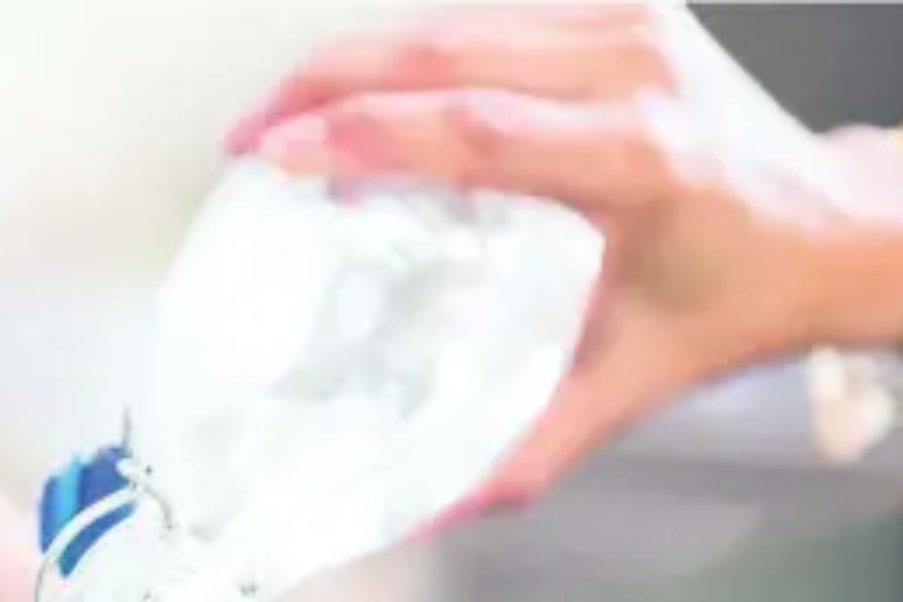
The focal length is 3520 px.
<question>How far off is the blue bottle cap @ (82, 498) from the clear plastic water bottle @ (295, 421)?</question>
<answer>approximately 3.0 inches</answer>
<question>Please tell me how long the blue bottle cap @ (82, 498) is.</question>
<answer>approximately 1.0 inches</answer>
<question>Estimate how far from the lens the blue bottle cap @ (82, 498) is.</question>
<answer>approximately 29.0 inches</answer>
